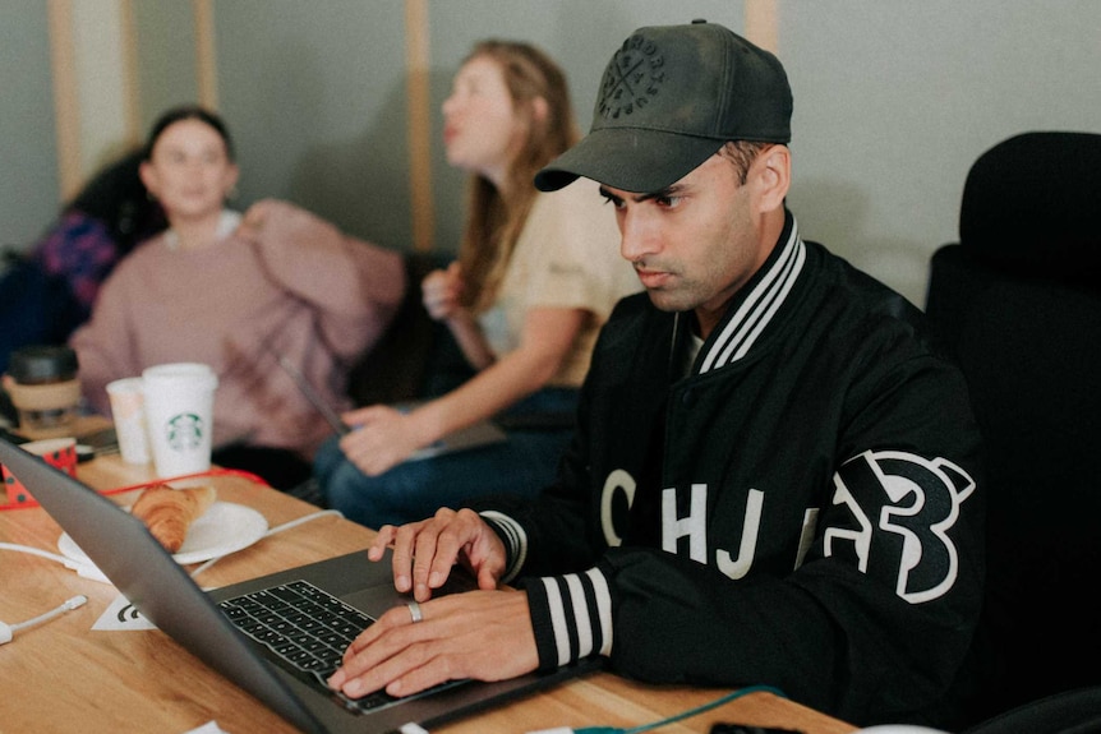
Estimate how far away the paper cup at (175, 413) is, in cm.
143.8
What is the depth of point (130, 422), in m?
1.491
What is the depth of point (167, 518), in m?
1.129
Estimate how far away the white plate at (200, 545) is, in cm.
115.8
